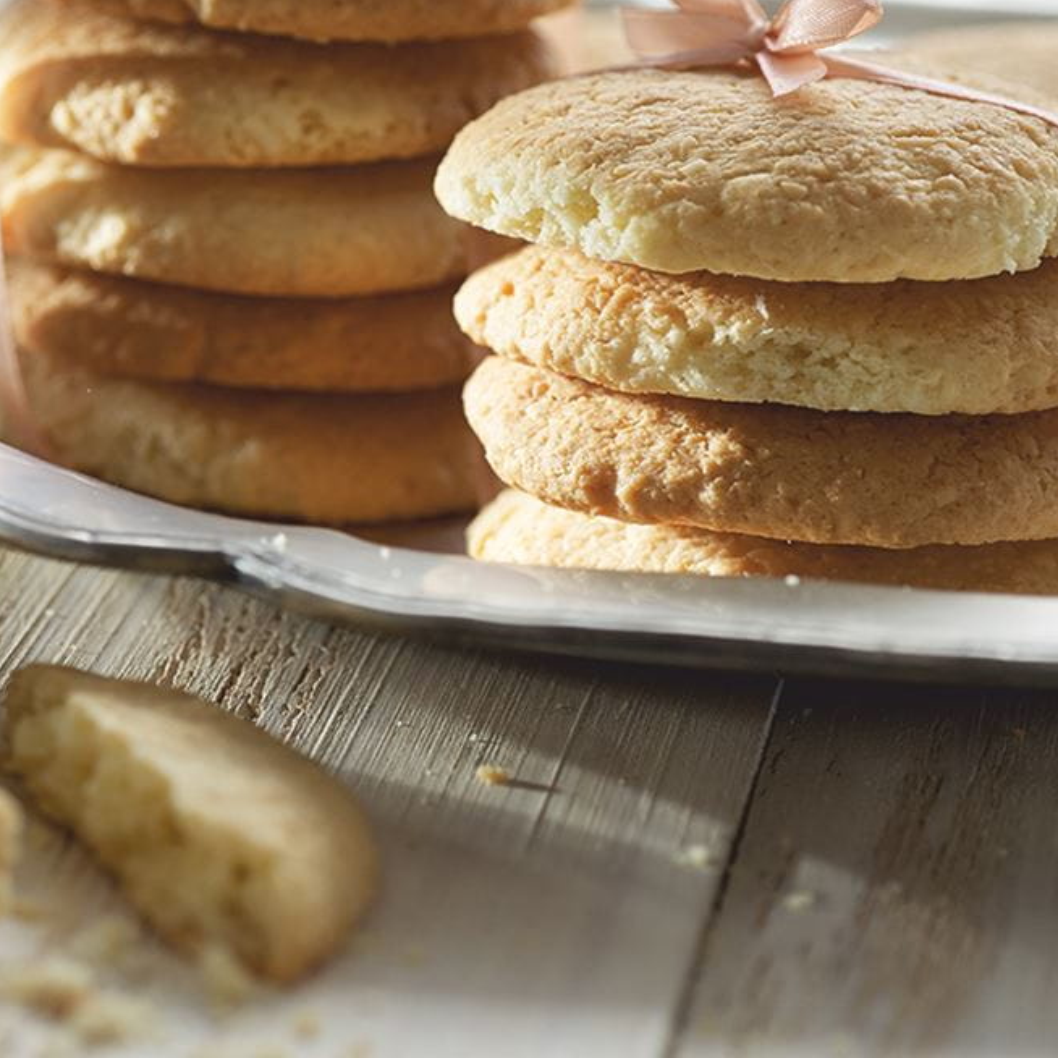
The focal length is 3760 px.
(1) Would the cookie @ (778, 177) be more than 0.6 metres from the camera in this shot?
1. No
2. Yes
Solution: 1
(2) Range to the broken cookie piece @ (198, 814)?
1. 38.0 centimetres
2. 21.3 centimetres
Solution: 1
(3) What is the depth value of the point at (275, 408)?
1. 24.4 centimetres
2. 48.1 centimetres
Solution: 2
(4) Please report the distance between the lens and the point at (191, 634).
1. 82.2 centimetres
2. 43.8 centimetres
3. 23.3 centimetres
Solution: 2
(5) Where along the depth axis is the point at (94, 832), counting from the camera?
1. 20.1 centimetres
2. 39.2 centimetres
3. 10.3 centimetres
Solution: 2
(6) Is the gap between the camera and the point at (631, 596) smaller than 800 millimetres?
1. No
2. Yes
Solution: 2
